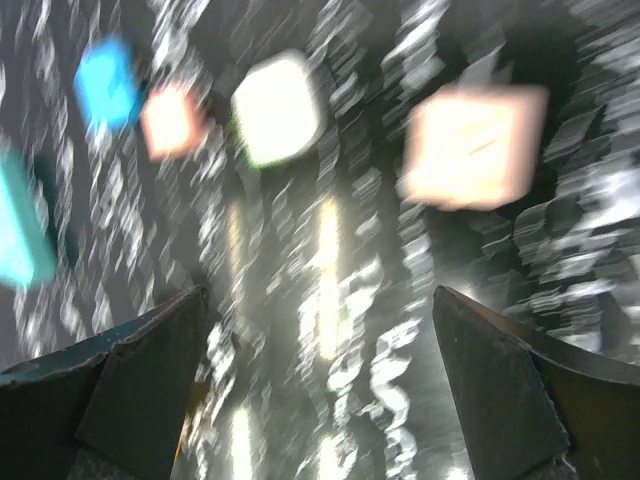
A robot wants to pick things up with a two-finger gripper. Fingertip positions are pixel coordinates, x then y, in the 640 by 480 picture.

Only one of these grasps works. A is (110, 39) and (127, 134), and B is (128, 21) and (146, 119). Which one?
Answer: A

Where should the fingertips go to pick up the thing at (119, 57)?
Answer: [[114, 41], [120, 130]]

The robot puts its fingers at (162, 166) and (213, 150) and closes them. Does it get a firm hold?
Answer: No

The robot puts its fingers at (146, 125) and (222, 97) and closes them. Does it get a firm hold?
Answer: Yes

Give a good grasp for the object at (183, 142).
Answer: [[171, 84], [185, 162]]

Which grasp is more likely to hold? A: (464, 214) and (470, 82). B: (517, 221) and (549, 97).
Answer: A

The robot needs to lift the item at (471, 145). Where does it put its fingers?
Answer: [[401, 145], [538, 154]]

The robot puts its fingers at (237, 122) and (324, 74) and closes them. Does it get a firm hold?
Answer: Yes

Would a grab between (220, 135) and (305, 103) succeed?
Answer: No

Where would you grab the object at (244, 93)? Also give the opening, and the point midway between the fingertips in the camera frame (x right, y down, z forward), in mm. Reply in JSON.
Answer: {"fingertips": [[239, 131], [331, 94]], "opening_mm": 85, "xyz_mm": [-32, -103, 308]}

